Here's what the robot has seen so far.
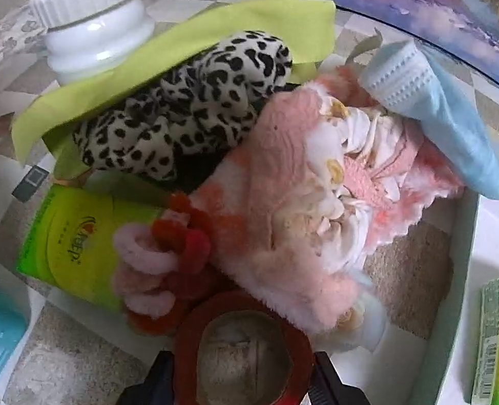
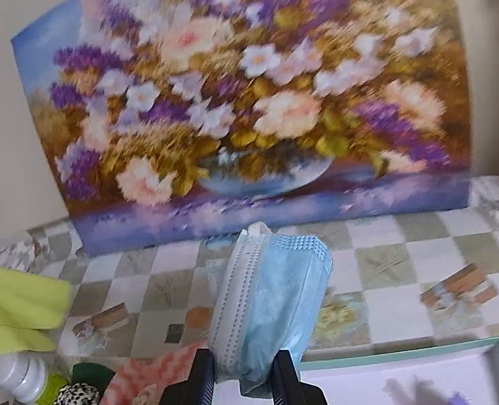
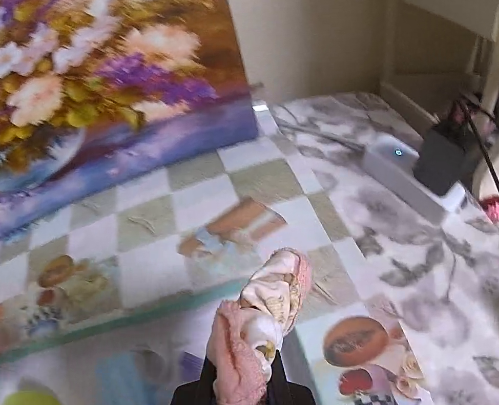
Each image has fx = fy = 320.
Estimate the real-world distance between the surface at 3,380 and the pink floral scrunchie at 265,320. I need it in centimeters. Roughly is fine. The actual distance between the surface at 3,380 and the pink floral scrunchie at 265,320 is close to 30cm.
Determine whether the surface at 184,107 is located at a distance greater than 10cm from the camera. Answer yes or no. yes
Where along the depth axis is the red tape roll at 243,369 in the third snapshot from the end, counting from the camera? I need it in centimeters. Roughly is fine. Looking through the camera, the red tape roll at 243,369 in the third snapshot from the end is about 11cm away.
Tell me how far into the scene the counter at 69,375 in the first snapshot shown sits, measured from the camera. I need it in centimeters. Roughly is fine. The depth at the counter at 69,375 in the first snapshot shown is 11cm.
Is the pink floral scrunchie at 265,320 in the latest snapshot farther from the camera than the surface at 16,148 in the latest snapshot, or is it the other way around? Between the surface at 16,148 in the latest snapshot and the pink floral scrunchie at 265,320 in the latest snapshot, the one that lies farther from the camera is the surface at 16,148 in the latest snapshot.
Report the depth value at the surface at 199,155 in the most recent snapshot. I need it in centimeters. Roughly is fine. The surface at 199,155 in the most recent snapshot sits 39cm from the camera.
